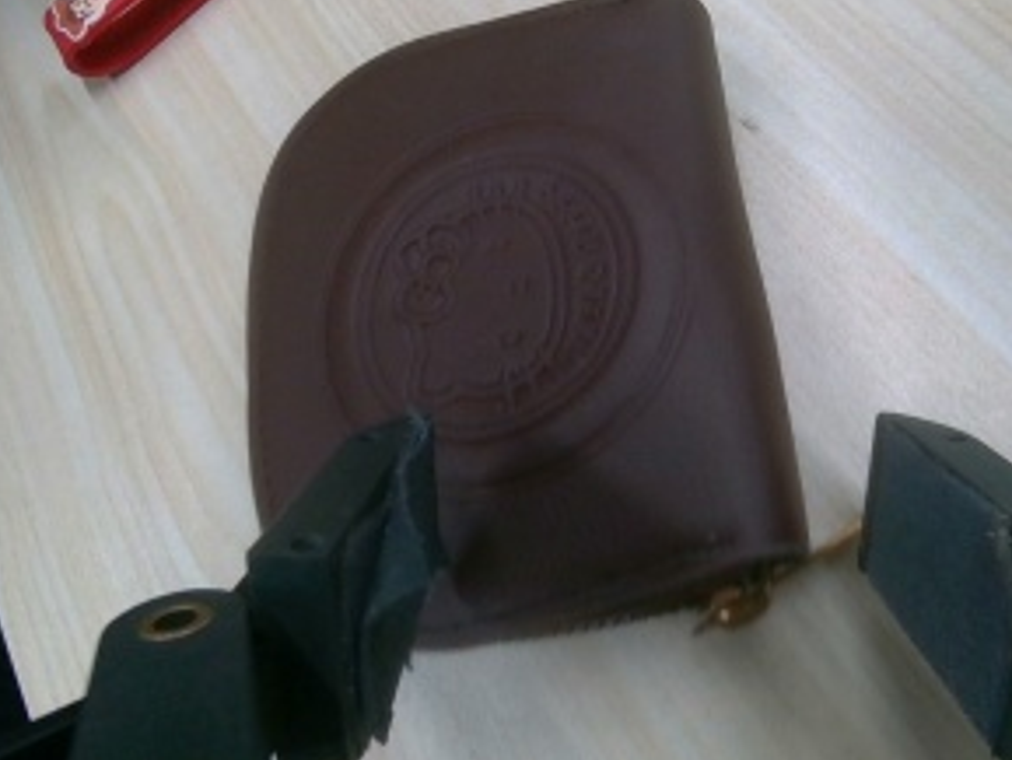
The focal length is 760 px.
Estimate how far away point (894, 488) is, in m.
0.090
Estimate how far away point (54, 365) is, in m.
0.183
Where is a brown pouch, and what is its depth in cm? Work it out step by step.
Location: (506, 274)
Opposite edges: (255, 374), (757, 280)
Span in the image = sqrt((757 - 255)^2 + (374 - 280)^2) = 511 px
True span: about 8.5 cm
Distance = focal length * true span / span in the image = 760 * 8.5 / 511 = 12.6 cm
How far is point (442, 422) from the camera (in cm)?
11.5
